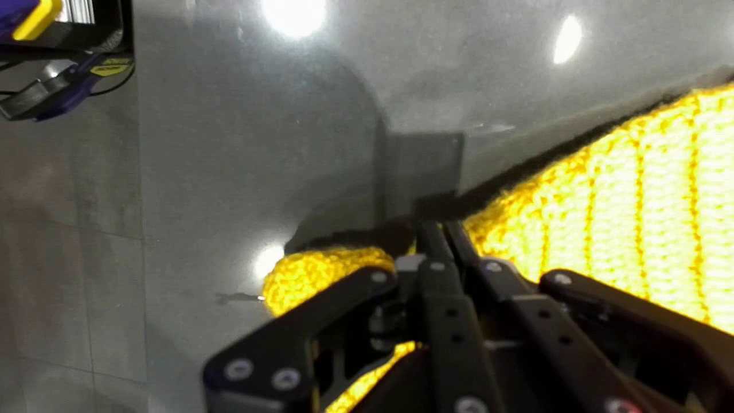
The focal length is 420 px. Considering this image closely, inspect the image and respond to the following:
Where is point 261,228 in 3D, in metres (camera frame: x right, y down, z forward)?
(-0.062, 0.013, 0.247)

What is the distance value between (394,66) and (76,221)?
139.0 centimetres

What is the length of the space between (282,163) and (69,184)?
1296 mm

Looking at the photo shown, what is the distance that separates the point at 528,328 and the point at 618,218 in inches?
4.65

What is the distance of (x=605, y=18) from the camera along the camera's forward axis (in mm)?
192

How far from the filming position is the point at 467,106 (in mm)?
211

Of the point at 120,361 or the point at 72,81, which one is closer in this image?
the point at 72,81

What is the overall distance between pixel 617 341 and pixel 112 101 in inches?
51.20

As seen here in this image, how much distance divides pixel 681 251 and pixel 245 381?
0.623 ft

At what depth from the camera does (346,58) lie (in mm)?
209

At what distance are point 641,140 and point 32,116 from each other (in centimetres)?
47.5

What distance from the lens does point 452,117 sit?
0.214 metres

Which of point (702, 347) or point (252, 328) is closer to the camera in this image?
point (702, 347)

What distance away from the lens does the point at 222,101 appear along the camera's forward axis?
0.223 m

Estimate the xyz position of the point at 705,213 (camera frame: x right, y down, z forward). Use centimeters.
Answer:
(14.2, 0.3, 17.7)

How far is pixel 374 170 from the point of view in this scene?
0.228m

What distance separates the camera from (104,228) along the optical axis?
126.6cm

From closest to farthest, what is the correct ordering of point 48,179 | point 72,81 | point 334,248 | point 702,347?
point 702,347, point 334,248, point 72,81, point 48,179

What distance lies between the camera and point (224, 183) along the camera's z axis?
239 mm

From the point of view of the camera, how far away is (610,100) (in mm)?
203

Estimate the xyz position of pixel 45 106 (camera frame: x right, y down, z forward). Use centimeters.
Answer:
(-29.2, -9.1, 38.1)

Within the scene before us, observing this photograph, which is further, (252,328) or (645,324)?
(252,328)

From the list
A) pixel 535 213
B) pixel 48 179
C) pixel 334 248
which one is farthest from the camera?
pixel 48 179
